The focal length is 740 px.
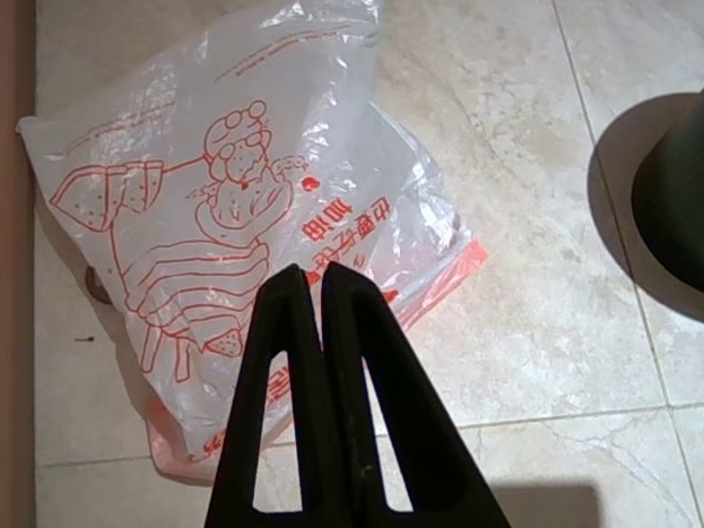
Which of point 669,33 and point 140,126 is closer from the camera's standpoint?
point 140,126

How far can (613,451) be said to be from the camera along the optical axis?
2.374 feet

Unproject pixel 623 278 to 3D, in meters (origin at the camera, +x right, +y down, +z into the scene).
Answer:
(0.273, 0.017, 0.803)

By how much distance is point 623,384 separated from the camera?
2.470ft

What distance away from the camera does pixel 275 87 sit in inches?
27.17

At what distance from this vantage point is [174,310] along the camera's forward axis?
58.2cm

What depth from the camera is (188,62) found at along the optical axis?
28.49 inches

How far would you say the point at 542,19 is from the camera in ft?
3.025

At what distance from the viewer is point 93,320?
677 millimetres

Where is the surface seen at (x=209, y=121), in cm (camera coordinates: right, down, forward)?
(-13.9, -13.5, 69.7)

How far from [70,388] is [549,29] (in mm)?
675

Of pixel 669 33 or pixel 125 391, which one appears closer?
pixel 125 391

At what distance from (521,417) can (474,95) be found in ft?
1.200

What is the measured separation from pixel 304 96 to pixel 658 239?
1.313 feet

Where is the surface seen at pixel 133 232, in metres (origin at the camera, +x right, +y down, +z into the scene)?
(-0.193, -0.028, 0.628)

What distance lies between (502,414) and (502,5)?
494 mm

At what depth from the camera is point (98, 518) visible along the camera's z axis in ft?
1.985

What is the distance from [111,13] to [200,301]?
17.25 inches

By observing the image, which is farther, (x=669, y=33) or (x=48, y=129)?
(x=669, y=33)

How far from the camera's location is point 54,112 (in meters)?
0.772

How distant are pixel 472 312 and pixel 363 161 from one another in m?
0.191
